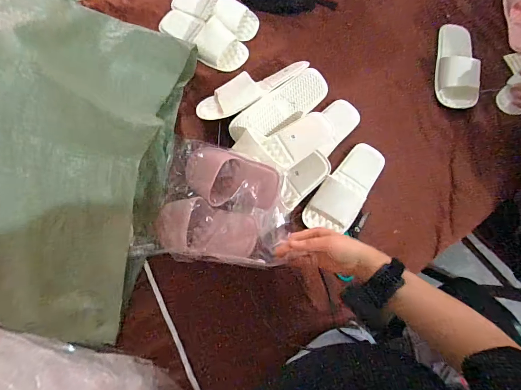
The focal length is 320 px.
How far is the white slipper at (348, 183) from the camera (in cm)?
67.4
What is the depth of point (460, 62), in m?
0.729
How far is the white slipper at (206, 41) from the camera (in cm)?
77.2
